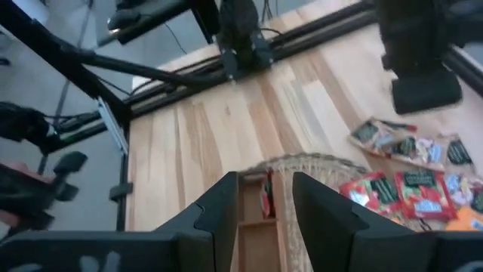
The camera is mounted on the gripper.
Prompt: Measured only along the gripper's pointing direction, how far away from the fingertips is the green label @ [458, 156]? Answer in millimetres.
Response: 259 millimetres.

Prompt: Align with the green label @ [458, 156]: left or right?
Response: Right.

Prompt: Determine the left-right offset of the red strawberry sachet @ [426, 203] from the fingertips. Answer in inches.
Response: Right 10.5 inches.

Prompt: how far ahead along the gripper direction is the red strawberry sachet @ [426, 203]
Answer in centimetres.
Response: 21.2 centimetres.

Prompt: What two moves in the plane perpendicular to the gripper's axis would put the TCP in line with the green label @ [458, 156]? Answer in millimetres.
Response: Right 336 millimetres; down 109 millimetres.

